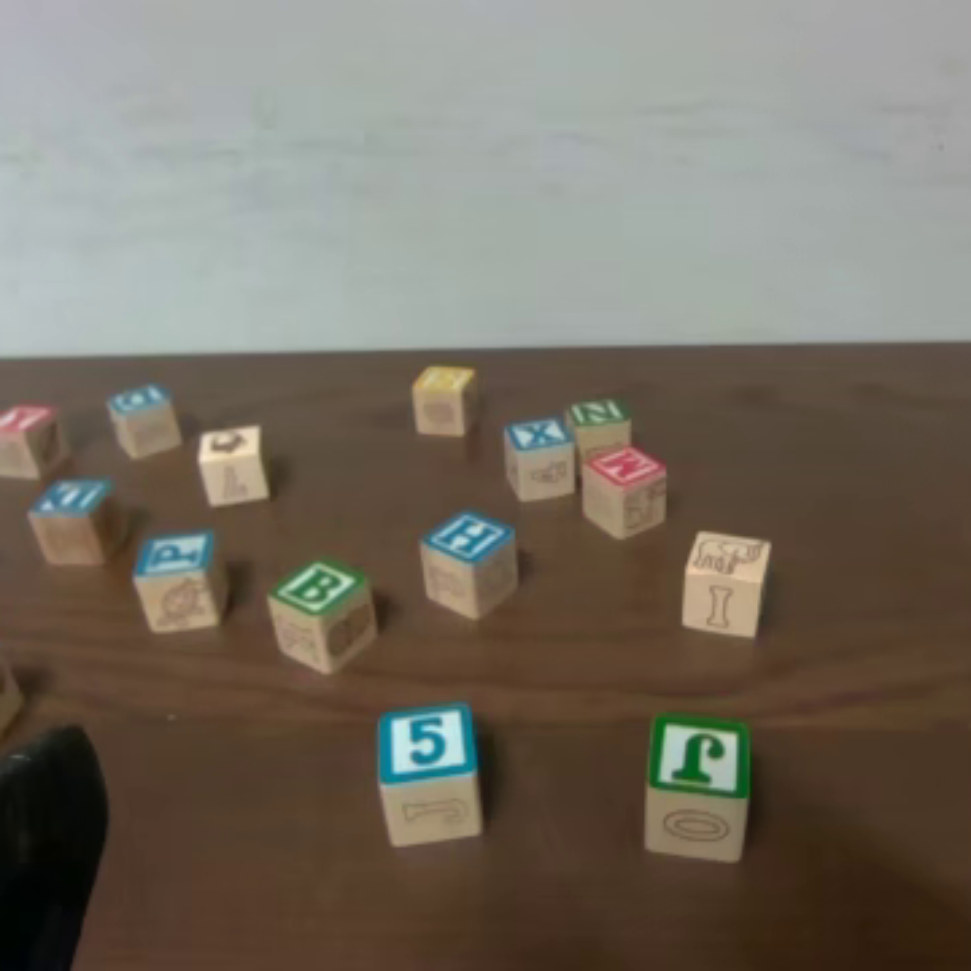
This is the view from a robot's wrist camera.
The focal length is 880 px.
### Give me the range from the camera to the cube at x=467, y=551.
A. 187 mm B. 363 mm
B

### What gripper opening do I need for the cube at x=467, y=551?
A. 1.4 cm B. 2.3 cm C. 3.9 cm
C

